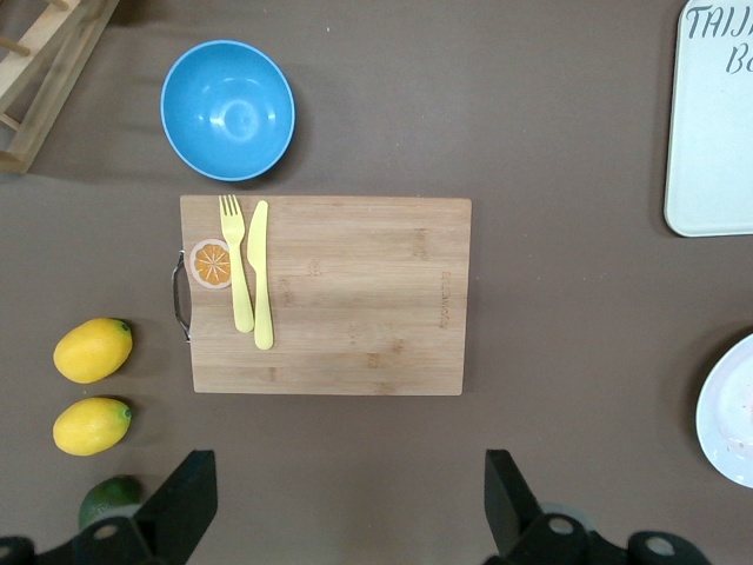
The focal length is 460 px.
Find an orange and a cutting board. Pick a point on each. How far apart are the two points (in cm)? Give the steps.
Orange: pixel (210, 253), depth ≈ 51.8 cm
Cutting board: pixel (370, 271), depth ≈ 52.6 cm
Difference across the image ≈ 18.3 cm
Depth difference = 52.6 - 51.8 = 0.8 cm
Distance = √(difference across the image² + depth difference²) = √(18.3² + 0.8²) = 18.3 cm
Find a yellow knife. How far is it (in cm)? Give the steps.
Pixel: (257, 230)
Opposite edges: (256, 205), (262, 349)
Size in the image = √((262 - 256)² + (349 - 205)²) = 144 px
Physical size ≈ 16.7 cm
Distance = focal length · physical size / size in the image = 460 · 16.7 / 144 = 53.3 cm
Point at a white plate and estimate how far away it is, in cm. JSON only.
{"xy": [725, 400], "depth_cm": 56.3}
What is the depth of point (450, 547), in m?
0.613
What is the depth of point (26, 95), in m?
0.491
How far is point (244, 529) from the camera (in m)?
0.603
